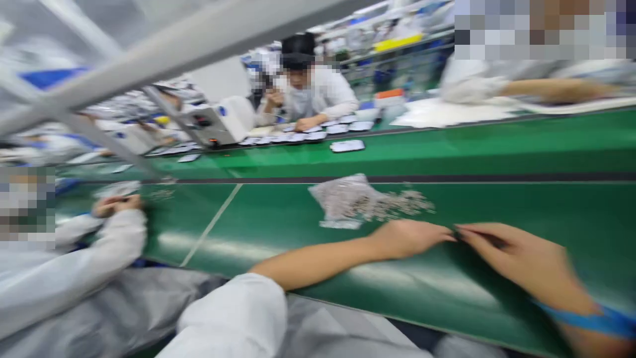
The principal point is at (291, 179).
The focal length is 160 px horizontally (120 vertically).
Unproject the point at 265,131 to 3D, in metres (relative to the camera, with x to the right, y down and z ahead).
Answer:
(-0.164, -0.404, 0.982)

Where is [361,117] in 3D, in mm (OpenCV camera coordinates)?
(370, -436, 825)

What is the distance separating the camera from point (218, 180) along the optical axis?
1.27 meters

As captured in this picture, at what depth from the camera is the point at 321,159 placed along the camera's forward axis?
3.675 ft

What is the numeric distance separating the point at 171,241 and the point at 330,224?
0.57m

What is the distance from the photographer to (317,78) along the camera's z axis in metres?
0.90

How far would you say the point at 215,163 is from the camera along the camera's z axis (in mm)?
1109

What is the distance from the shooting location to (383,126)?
2.270ft

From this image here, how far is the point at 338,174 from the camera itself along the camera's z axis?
1219 mm

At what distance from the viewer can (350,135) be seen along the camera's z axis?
2.361ft

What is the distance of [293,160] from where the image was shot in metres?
1.13

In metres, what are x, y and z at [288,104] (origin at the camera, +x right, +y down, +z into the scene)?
(-0.013, -0.602, 0.948)

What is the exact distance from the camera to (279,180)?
1.29 meters

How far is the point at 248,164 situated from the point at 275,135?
1.212ft
